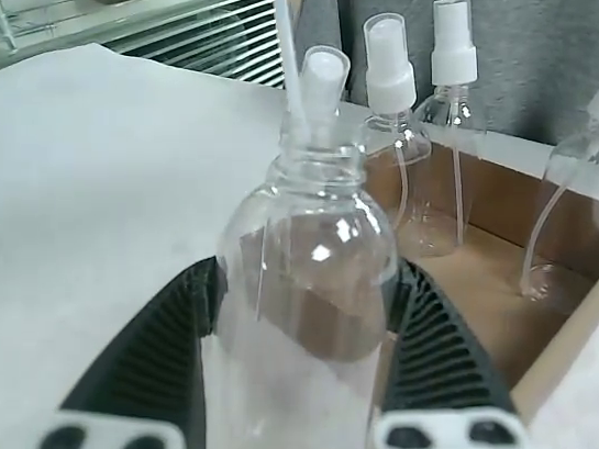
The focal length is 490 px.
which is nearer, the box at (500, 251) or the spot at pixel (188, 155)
the box at (500, 251)

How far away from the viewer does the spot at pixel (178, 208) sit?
38.5cm

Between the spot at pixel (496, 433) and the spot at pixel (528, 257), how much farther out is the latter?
20.6cm

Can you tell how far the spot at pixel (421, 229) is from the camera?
31.0cm

